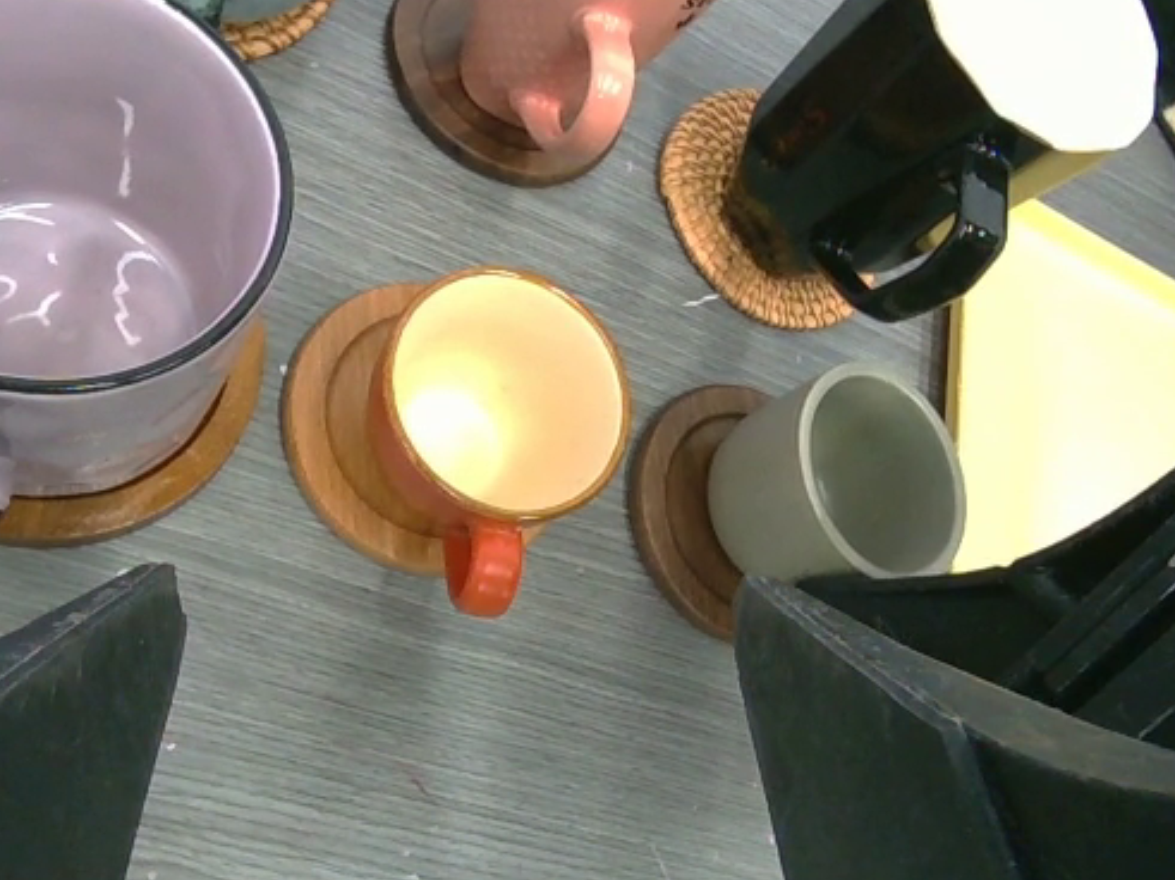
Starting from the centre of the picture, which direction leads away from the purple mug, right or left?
Right.

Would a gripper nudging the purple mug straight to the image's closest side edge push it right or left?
Left.

